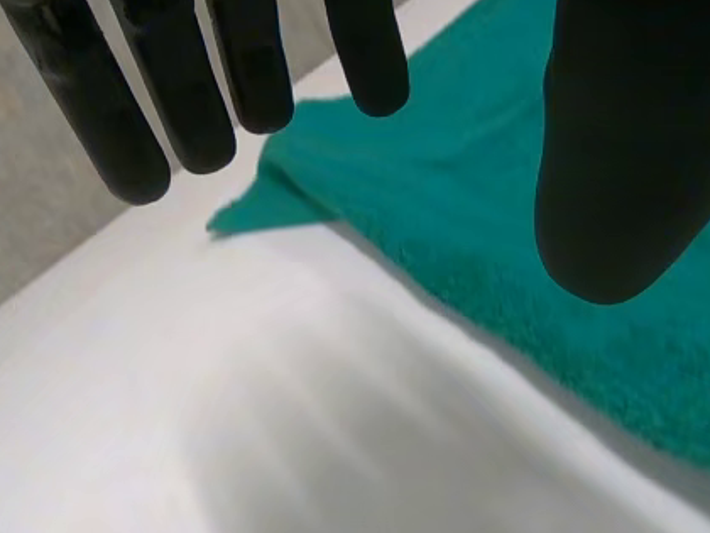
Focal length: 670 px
the spot at 316,356 depth value: 300 millimetres.
the spot at 144,335 → the spot at 315,347 length: 149 millimetres.
sensor-to-spot at 144,335 distance: 405 millimetres.
depth of the spot at 345,295: 326 millimetres.
